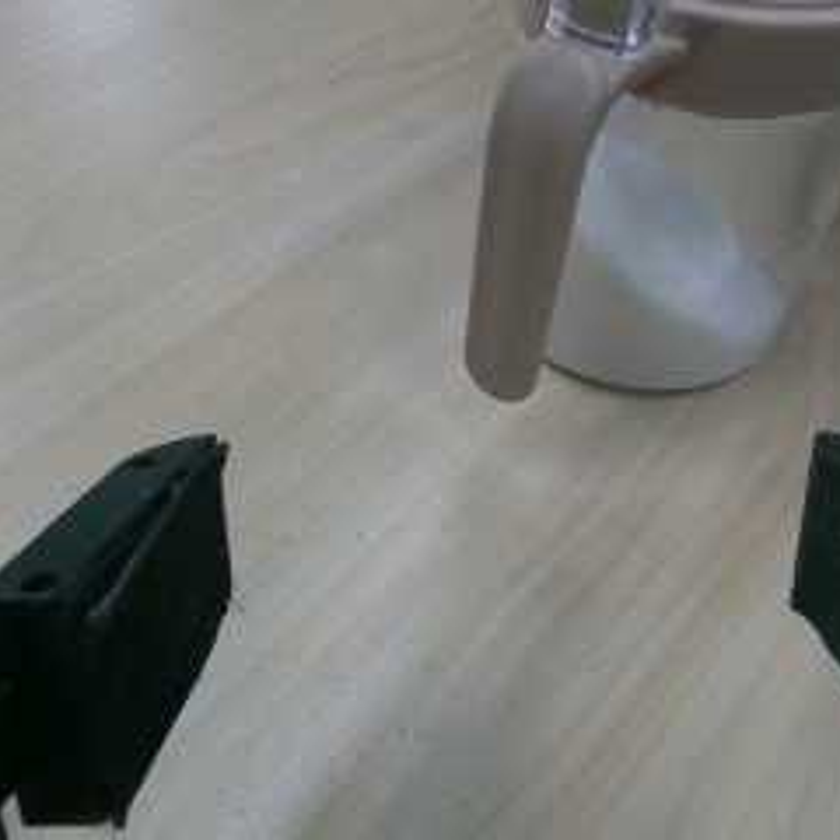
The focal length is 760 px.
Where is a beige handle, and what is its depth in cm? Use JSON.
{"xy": [565, 82], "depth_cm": 11.6}
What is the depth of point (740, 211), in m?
0.156
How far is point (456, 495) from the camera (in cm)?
17.2
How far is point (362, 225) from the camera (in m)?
0.233
